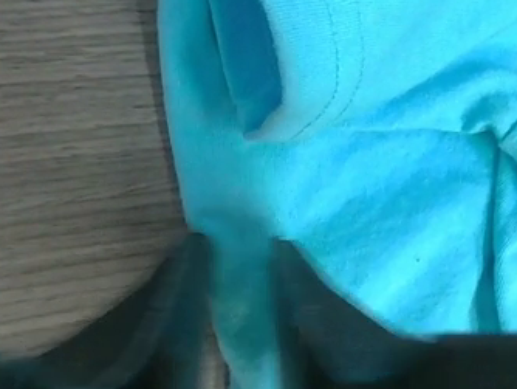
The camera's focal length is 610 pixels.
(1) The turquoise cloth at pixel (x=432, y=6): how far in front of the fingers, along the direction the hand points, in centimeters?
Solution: 3.2 cm
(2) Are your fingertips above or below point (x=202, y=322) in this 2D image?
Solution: Above
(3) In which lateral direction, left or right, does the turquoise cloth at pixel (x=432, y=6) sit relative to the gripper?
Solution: Right
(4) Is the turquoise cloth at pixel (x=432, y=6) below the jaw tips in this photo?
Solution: No
